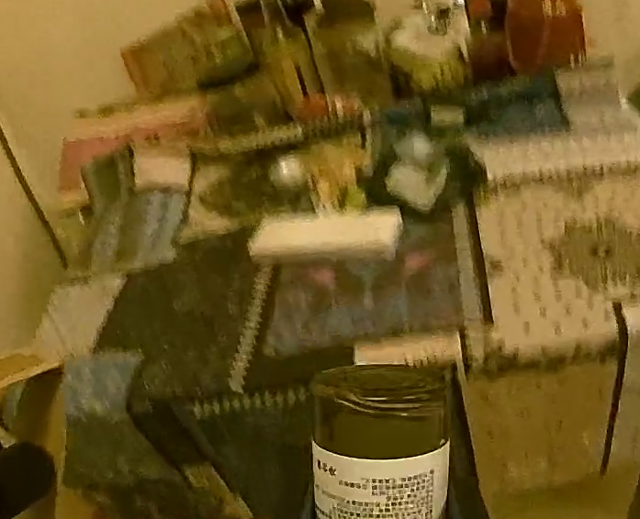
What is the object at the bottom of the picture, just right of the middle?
A dark jar or bottle
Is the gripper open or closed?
The gripper can't be seen clearly enough to tell whether it is open or closed.
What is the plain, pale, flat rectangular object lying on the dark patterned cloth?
A white block or small box
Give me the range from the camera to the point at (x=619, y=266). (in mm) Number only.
428
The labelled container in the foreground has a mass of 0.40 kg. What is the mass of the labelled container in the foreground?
The labelled container has a mass of 0.40 kg.
